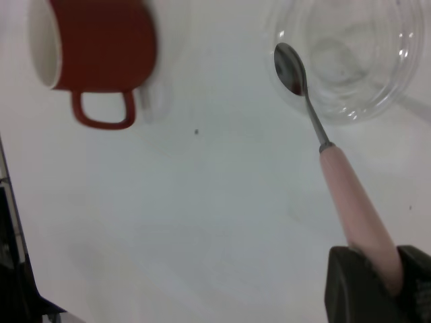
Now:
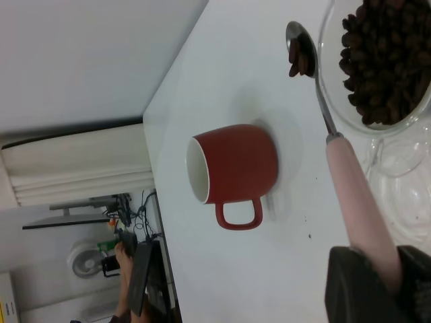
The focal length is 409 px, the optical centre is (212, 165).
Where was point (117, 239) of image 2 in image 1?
out of view
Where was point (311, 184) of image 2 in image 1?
[201, 60]
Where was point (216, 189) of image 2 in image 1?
[72, 63]
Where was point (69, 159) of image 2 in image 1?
out of view
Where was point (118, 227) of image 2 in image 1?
out of view
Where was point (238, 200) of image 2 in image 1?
[103, 90]
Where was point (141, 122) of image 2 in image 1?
out of view
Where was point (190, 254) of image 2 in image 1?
[40, 189]
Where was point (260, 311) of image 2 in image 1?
[128, 239]
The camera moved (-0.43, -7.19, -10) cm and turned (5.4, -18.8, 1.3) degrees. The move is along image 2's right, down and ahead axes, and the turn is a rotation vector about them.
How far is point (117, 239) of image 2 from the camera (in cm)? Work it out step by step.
Match in image 1: out of view, so can't triangulate
Depth by eye ≈ 249.3 cm
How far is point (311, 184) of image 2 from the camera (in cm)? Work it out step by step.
Match in image 1: (201, 60)
Lens distortion: small
Corrected for the turn = (201, 60) rotated by (-5.4, 18.8, -1.3) degrees = (336, 95)
Shift in y = 95 - 184 = -89 px
Pixels from centre = 95 - 165 = -70 px
Depth = (focal length * move down - pixels from centre * move ahead) / shift = (409 * (-7.19) - (-70) * (-10)) / (-89) = (-2940.71 - 700) / (-89) = -3640.71 / (-89) = 40.9 cm
